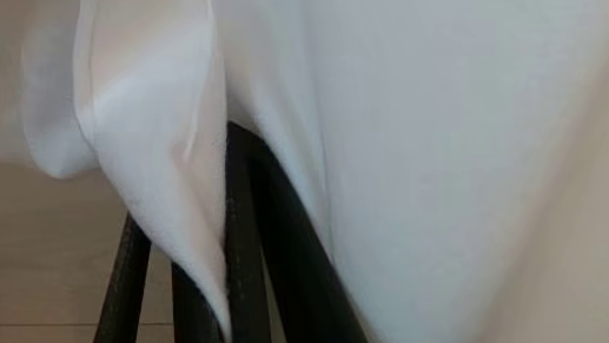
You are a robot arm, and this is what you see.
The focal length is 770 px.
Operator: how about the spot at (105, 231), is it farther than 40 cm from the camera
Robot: yes
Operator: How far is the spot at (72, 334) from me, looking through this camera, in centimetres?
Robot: around 69.9 cm
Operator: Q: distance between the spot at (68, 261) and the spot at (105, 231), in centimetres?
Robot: around 4.5 cm
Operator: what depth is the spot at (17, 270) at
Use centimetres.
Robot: around 68.9 cm
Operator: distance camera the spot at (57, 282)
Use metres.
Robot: around 0.695 m
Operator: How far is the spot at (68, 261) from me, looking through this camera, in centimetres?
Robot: around 69.7 cm
